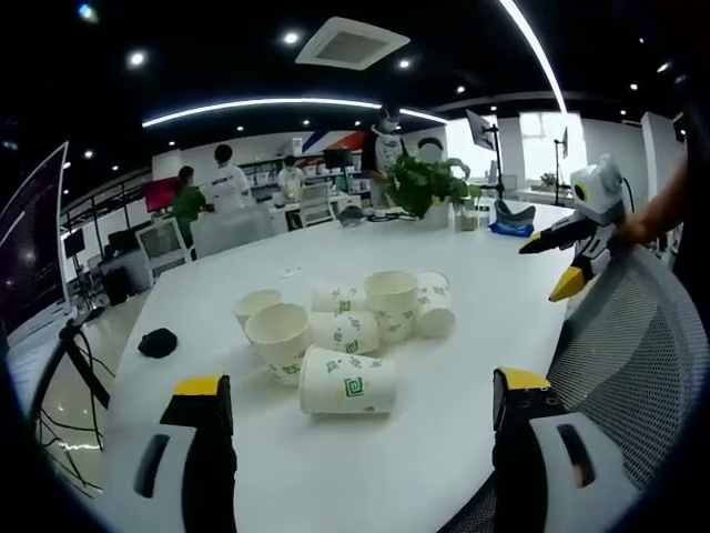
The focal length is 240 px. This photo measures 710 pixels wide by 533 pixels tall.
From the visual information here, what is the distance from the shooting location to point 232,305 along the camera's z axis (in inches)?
18.79

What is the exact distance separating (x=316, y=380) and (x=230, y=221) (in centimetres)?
112.4

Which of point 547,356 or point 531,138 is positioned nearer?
point 547,356

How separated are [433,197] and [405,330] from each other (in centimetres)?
67.0

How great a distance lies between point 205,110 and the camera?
2.36 metres

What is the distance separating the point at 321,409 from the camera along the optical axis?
18.2 cm

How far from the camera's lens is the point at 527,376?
7.7 centimetres

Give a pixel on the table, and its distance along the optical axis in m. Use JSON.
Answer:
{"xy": [444, 444], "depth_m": 0.160}

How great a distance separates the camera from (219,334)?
369 millimetres

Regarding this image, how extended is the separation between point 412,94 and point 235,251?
499.8 cm

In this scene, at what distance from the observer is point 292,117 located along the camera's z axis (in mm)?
4416

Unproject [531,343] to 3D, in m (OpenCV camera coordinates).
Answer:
(0.237, 0.107, 0.248)

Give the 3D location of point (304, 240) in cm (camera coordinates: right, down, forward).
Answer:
(-24.4, -11.2, 100.1)

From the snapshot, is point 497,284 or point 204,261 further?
point 204,261

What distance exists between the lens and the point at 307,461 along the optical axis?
159 mm

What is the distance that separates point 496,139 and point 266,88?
11.214 feet

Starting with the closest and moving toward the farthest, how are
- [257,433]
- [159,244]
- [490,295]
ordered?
[257,433] < [490,295] < [159,244]

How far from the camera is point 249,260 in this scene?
82.2cm
